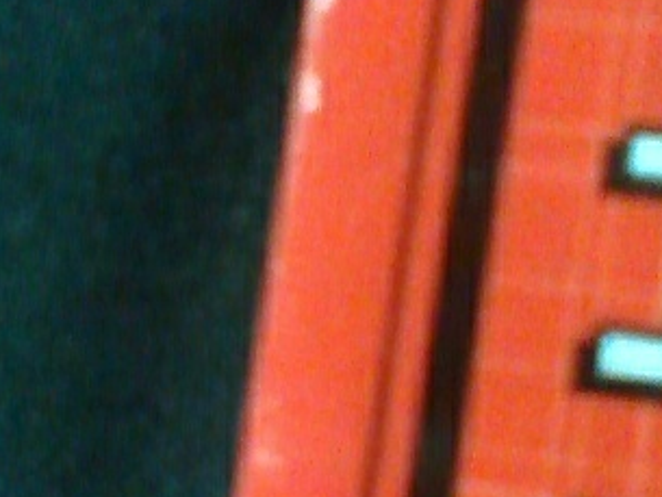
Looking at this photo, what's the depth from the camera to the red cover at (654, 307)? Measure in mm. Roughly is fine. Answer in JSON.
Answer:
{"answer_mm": 54}
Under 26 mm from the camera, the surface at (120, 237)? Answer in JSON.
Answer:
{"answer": false}
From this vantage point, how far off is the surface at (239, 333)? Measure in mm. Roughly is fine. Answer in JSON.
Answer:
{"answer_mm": 63}
